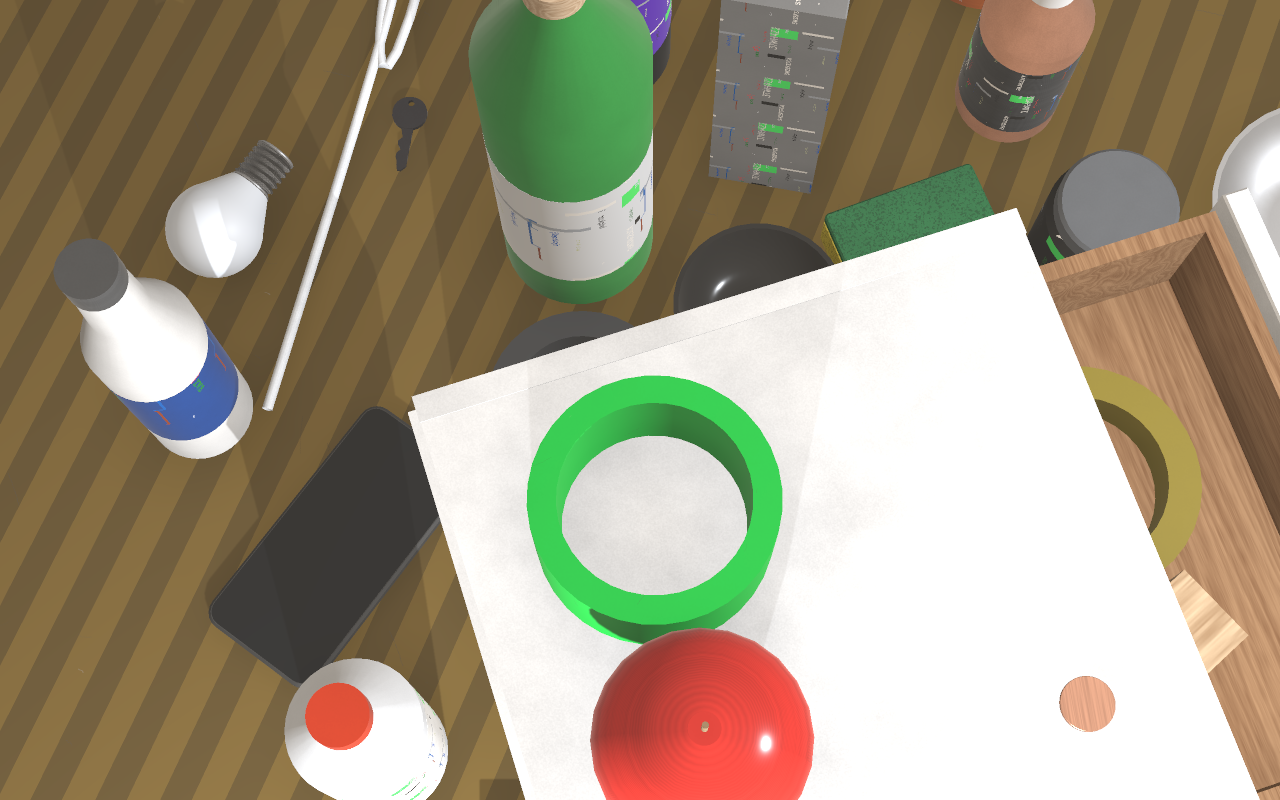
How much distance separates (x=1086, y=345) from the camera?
0.88 meters

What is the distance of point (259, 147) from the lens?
1.09m

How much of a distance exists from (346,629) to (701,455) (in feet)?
1.12

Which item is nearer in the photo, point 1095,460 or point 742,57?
point 1095,460

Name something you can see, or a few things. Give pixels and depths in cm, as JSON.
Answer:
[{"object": "bulb", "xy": [225, 215], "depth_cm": 106.5}, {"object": "bottle", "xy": [155, 353], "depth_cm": 93.1}]

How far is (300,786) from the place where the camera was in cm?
102.6

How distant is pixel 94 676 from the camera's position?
1.04 metres

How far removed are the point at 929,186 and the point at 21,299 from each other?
1.761 ft

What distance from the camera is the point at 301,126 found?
44.79 inches

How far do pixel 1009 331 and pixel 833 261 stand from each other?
318 mm

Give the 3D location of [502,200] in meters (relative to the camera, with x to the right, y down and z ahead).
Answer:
(-0.073, -0.107, 1.003)

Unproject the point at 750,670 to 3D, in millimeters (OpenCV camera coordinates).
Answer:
(40, 98, 682)

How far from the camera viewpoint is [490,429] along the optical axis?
78.0cm

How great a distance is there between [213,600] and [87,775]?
116 mm

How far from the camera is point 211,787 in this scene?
1.03 metres

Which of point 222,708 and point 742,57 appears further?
point 222,708

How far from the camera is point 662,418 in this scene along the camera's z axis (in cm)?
75.3

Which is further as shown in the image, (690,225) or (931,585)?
(690,225)
